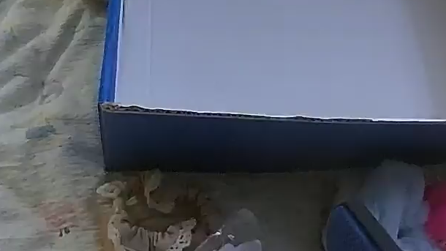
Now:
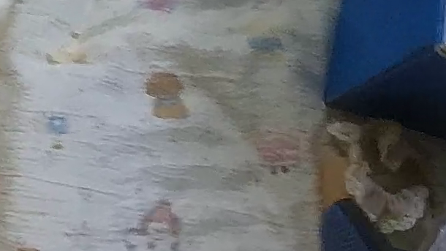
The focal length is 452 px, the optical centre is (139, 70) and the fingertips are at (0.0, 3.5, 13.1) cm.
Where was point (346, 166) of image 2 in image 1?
[110, 217]
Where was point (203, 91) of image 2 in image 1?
out of view
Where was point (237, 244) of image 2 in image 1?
out of view
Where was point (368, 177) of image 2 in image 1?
[124, 222]
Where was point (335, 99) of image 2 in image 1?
[109, 164]
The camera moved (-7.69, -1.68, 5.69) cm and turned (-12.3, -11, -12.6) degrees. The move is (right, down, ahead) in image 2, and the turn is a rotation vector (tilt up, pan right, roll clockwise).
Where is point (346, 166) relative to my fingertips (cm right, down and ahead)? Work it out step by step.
In image 1: (110, 217)
Lens distortion: too large to triangulate
Depth: about 19.6 cm
Right of the camera: about 9.9 cm
Down from the camera: about 4.6 cm
From the fingertips = (right, down, depth) - fingertips = (9.9, 4.6, 19.6) - (0.0, 3.5, 13.1) = (9.9, 1.1, 6.5) cm
Is that point where the fingertips would close? no
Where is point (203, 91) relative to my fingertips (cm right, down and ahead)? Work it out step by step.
In image 1: out of view, so can't triangulate
Depth: about 23.0 cm
Right of the camera = (x - centre x) * depth / focal length = (203 - 139) * 23.0 / 452 = 3.3 cm
Down from the camera = (y - centre y) * depth / focal length = (91 - 70) * 23.0 / 452 = 1.1 cm
From the fingertips = (right, down, depth) - fingertips = (3.3, 1.1, 23.0) - (0.0, 3.5, 13.1) = (3.3, -2.4, 9.9) cm
Is that point where the fingertips would close? no
